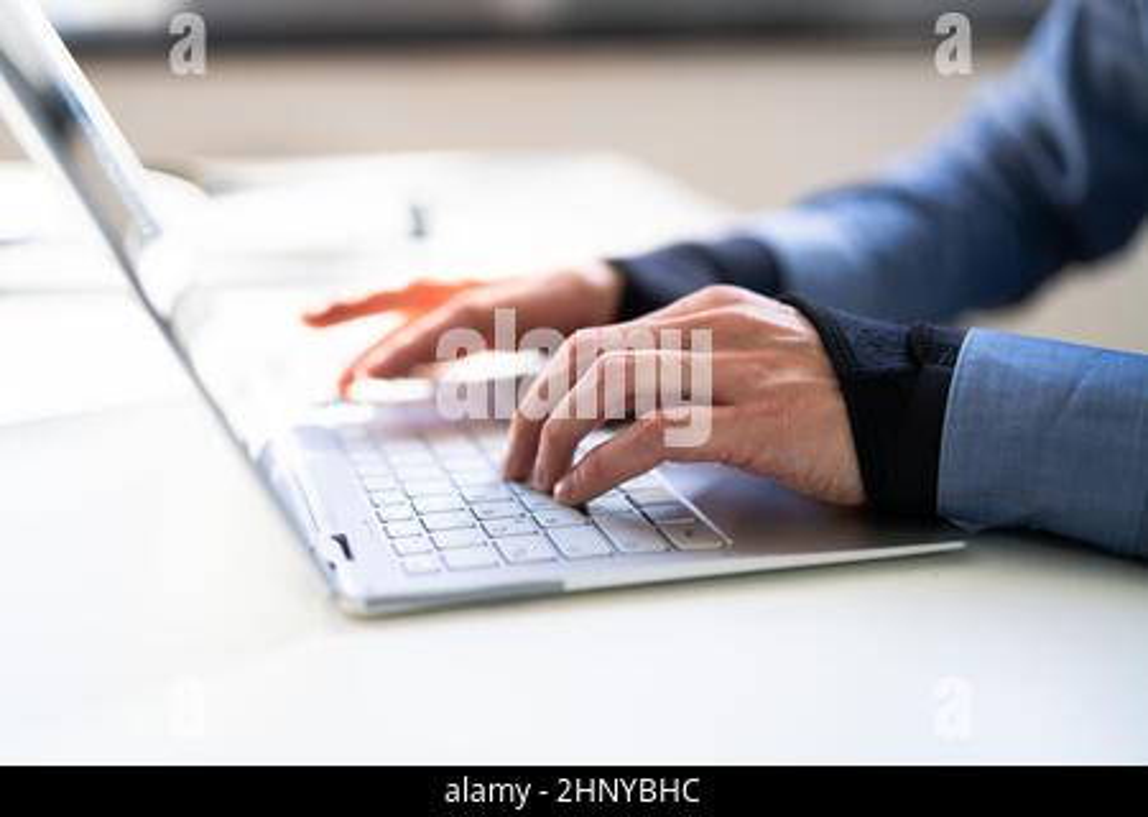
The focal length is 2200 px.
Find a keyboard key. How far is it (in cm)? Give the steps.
Pixel: (631, 534)
Opposite edges: (595, 517), (667, 550)
Span in the image = √((667 - 595)² + (550 - 517)²) = 79 px
Physical span ≈ 2.2 cm
Depth = focal length × physical span / span in the image = 2200 × 2.2 / 79 = 61.3 cm
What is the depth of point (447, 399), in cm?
73.6
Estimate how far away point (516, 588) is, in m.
0.59
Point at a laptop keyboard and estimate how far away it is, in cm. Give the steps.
Pixel: (506, 514)
Opposite edges: (363, 483), (725, 545)
Span in the image = √((725 - 363)² + (545 - 483)²) = 367 px
Physical span ≈ 10.6 cm
Depth = focal length × physical span / span in the image = 2200 × 10.6 / 367 = 63.5 cm
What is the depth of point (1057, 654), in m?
0.58
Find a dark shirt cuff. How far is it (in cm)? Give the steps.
Pixel: (891, 402)
Opposite edges: (866, 317), (922, 514)
Span in the image = √((922 - 866)² + (514 - 317)²) = 205 px
Physical span ≈ 5.9 cm
Depth = focal length × physical span / span in the image = 2200 × 5.9 / 205 = 63.3 cm
